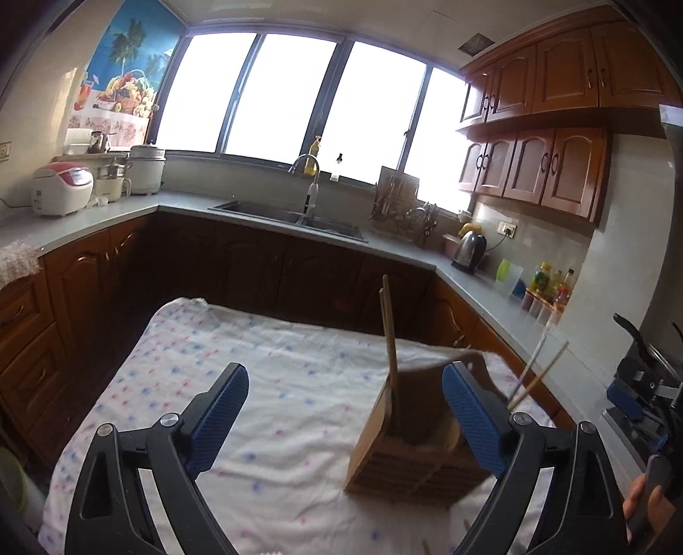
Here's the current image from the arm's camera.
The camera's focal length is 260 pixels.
* **kettle pixel:** (470, 252)
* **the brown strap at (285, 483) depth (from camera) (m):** No brown strap in this image.
* **camera range to pixel (353, 416) (m):** 0.33
* **pixel (334, 148) depth estimate (m):** 1.53
